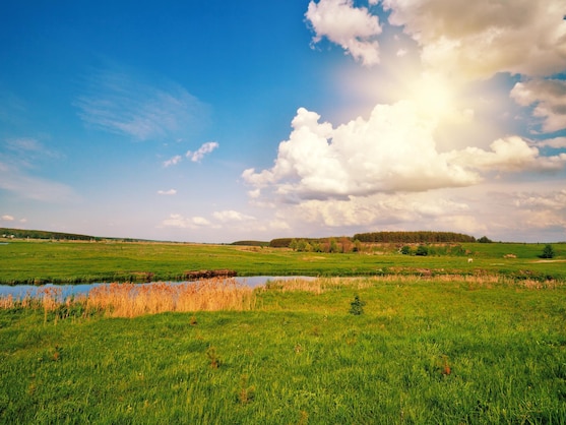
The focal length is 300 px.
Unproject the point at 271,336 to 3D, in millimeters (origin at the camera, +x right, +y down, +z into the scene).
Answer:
(-462, 5021, 12256)

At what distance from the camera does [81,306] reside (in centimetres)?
1846

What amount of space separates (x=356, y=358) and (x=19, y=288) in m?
41.5

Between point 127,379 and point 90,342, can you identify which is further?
point 90,342

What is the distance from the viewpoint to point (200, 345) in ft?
35.4

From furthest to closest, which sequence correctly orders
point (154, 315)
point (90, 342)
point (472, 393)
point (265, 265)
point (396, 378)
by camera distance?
point (265, 265) > point (154, 315) > point (90, 342) > point (396, 378) > point (472, 393)

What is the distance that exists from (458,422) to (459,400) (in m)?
0.94

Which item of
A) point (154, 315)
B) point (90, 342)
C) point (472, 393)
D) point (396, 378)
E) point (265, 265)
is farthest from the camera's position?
point (265, 265)

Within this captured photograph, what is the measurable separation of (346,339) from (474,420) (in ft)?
20.1

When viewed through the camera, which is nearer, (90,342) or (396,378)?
(396,378)

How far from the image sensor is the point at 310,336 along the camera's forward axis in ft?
39.2

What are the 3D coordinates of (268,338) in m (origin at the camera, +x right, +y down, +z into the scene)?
(-0.57, 4.96, 11.91)

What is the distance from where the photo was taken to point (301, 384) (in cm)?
714

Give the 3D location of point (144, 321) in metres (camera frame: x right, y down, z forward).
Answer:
(-7.03, 5.58, 15.26)

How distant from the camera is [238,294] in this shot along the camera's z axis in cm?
2350

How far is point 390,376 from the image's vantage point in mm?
7268

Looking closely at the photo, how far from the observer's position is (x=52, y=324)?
566 inches

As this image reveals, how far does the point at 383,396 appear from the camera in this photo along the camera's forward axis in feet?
20.7

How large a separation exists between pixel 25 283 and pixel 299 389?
44499 millimetres

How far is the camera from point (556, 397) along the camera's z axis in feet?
18.0

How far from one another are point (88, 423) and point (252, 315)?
39.2 ft

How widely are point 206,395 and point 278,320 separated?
9.28 m

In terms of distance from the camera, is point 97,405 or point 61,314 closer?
point 97,405
